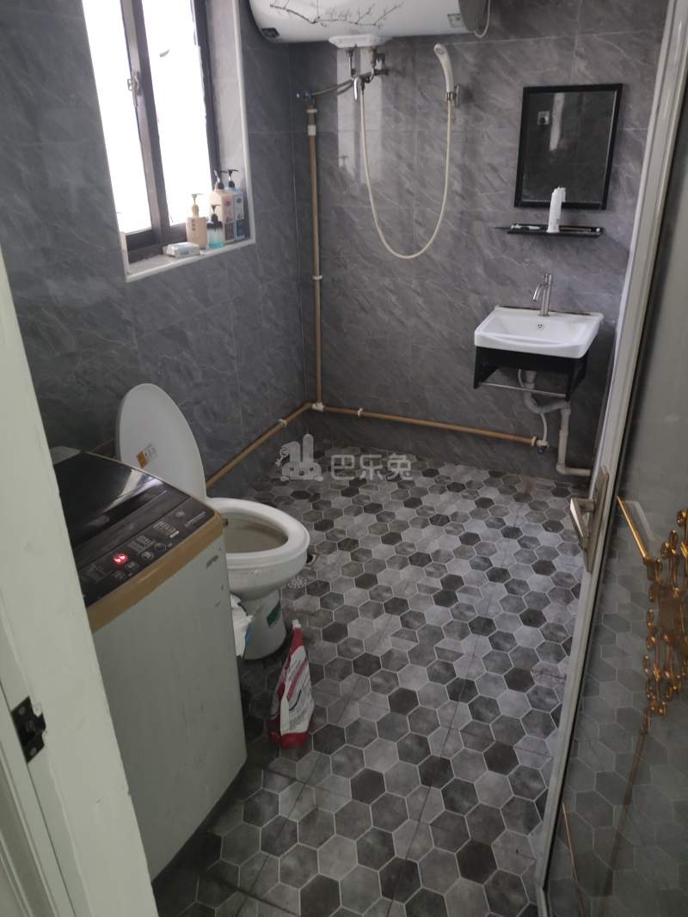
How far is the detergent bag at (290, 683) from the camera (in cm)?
174.0
